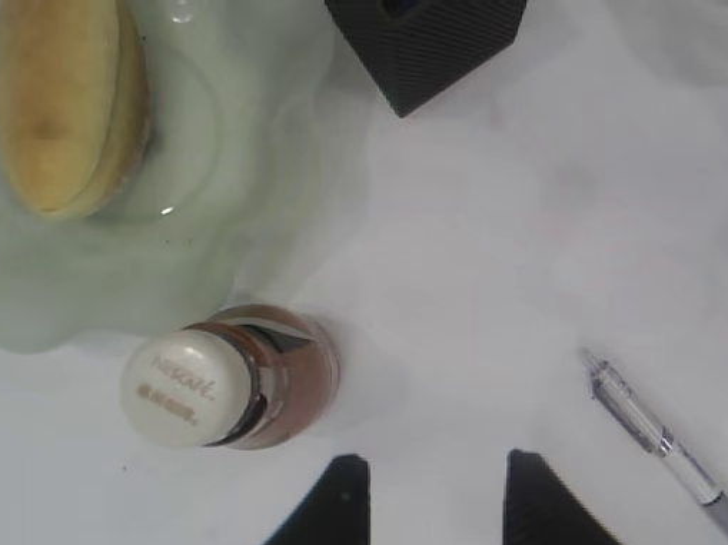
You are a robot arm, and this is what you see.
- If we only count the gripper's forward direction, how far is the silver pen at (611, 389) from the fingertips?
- Approx. 21.1 cm.
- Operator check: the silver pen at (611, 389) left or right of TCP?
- Right.
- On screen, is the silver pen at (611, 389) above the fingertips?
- Yes.
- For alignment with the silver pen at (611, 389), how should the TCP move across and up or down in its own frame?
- 8.9 cm right / 8.3 cm down.
